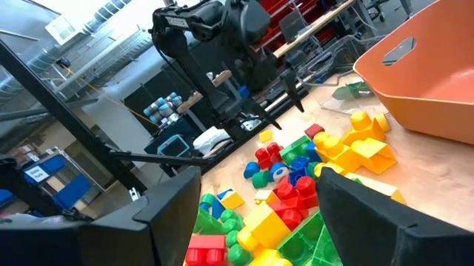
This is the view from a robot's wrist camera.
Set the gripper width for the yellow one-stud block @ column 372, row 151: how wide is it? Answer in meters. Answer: I'd say 0.051 m.
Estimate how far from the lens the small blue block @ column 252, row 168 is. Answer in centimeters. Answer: The camera is 54.6 cm from the small blue block @ column 252, row 168.
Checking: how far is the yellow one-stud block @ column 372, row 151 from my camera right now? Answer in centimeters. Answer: Roughly 31.9 cm.
